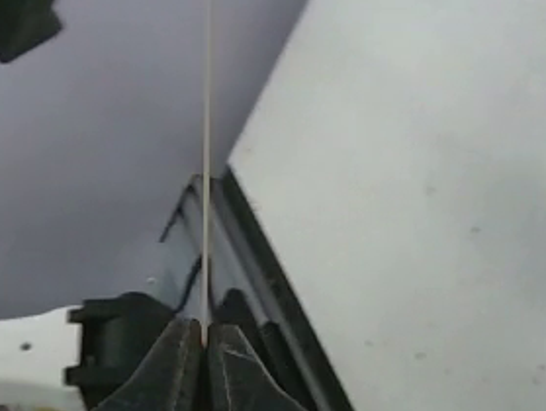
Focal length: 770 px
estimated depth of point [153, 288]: 87.1 centimeters
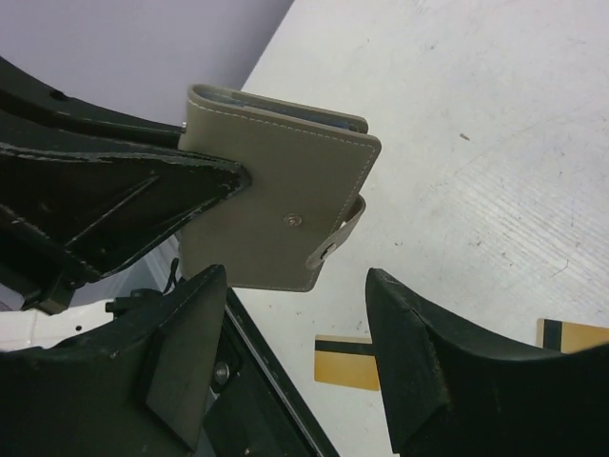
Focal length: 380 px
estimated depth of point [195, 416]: 10.6 centimeters
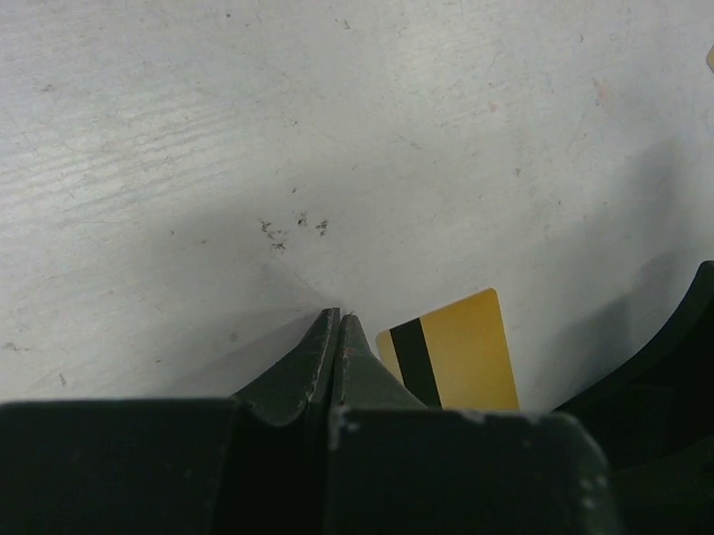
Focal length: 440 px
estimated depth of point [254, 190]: 13.8 centimeters
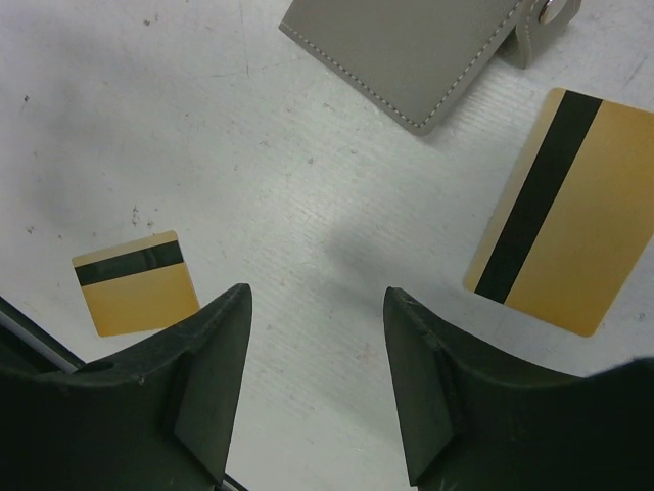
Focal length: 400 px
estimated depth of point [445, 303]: 17.7 centimeters
